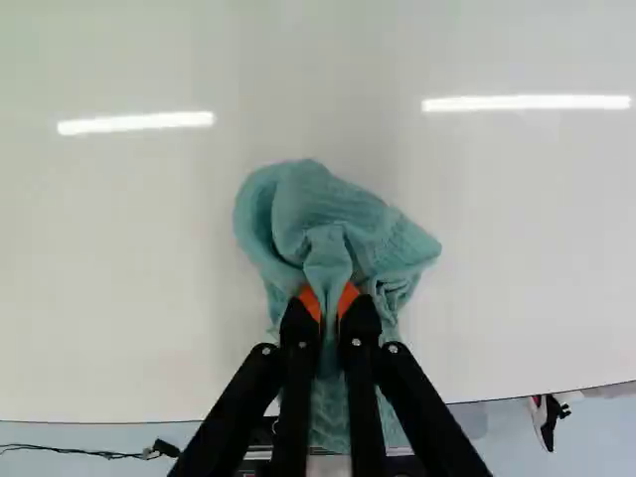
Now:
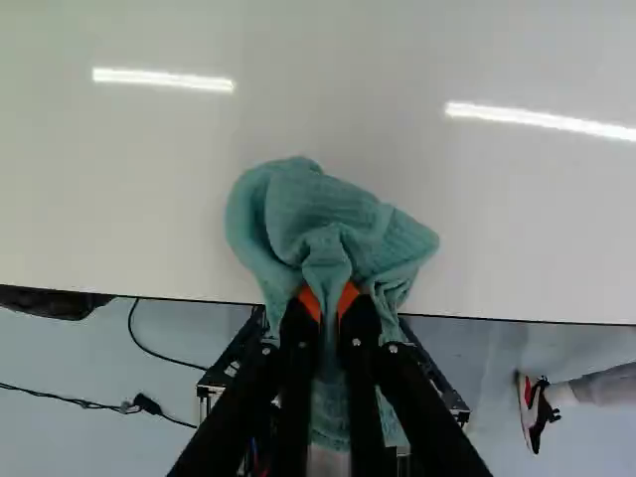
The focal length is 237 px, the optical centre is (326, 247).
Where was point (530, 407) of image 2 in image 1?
[539, 407]
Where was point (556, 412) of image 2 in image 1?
[566, 408]
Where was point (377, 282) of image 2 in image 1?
moved
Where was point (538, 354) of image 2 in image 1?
hidden
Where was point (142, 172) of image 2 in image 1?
[89, 326]
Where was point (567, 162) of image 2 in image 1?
[465, 263]
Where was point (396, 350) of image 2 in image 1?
on the gripper
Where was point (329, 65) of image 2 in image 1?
[230, 217]
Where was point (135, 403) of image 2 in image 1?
[155, 449]
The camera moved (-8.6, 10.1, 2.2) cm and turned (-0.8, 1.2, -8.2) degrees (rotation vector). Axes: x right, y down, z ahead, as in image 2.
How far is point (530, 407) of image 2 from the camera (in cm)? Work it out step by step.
Match in image 1: (539, 407)
Lens distortion: too large to triangulate
Depth ≈ 95.6 cm
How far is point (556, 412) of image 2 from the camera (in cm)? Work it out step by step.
Match in image 1: (566, 408)
Lens distortion: too large to triangulate
Depth ≈ 92.4 cm
